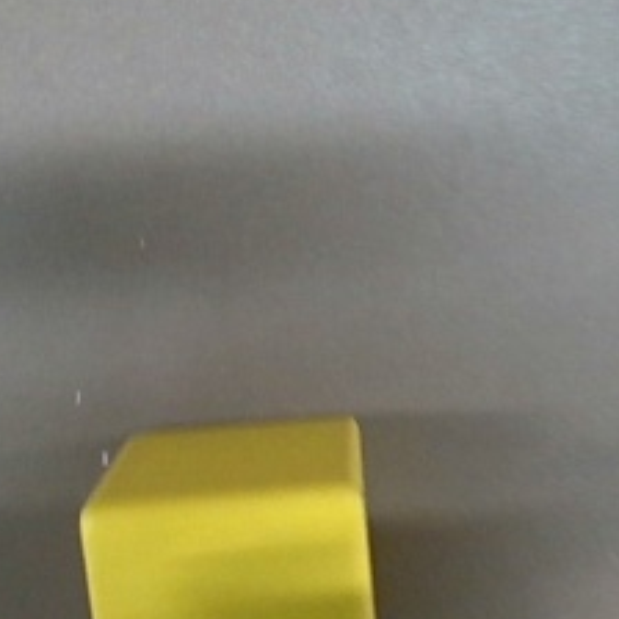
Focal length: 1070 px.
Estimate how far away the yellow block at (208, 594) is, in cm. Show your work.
Real size ≈ 4.4 cm
Opposite edges: (93, 605), (368, 581)
Size in pixels = √((368 - 93)² + (605 - 581)²) = 276 px
Distance = focal length × real size / size in pixels = 1070 × 4.4 / 276 = 17.1 cm
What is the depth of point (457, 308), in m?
0.217
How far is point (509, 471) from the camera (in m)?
0.222
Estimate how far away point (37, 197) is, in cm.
21.6
